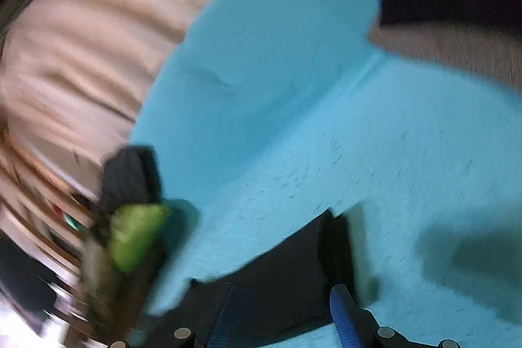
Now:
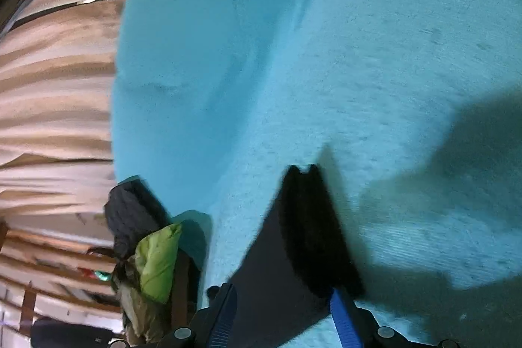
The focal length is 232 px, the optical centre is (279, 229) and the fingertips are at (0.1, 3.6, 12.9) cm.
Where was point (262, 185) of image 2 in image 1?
[278, 209]
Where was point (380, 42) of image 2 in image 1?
[426, 146]
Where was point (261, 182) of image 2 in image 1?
[277, 206]
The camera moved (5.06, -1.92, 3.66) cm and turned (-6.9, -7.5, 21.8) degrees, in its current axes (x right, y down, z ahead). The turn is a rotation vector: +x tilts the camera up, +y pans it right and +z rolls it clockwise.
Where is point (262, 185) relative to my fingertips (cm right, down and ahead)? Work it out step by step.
Match in image 1: (278, 209)
Lens distortion: small
Corrected for the turn = (278, 209) rotated by (6.9, 7.5, -21.8) degrees = (295, 177)
Disparity in x = 295 - 262 = 33 px
Pixels from centre = 295 - 279 = 16 px
Depth = (focal length * move right - pixels from centre * move ahead) / disparity = (232 * 5.06 - 16 * 3.66) / 33 = (1173.92 - 58.56) / 33 = 1115.36 / 33 = 33.8 cm
Right of the camera ~ -2.6 cm
Down from the camera ~ -6.5 cm
From the fingertips = (right, down, depth) - fingertips = (-2.6, -6.5, 33.8) - (0.1, 3.6, 12.9) = (-2.7, -10.1, 20.9) cm
Between the fingers? no
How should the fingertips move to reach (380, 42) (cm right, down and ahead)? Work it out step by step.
Match in image 1: (426, 146)
Lens distortion: significant, but it mostly cancels in the depth
Corrected for the turn = (426, 146) rotated by (6.9, 7.5, -21.8) degrees = (429, 39)
Disparity in x = 429 - 380 = 49 px
Pixels from centre = 429 - 279 = 150 px
Depth = (focal length * move right - pixels from centre * move ahead) / disparity = (232 * 5.06 - 150 * 3.66) / 49 = (1173.92 - 549) / 49 = 624.92 / 49 = 12.8 cm
Right of the camera ~ 8.2 cm
Down from the camera ~ -15.1 cm
From the fingertips = (right, down, depth) - fingertips = (8.2, -15.1, 12.8) - (0.1, 3.6, 12.9) = (8.1, -18.7, -0.1) cm
Between the fingers? no
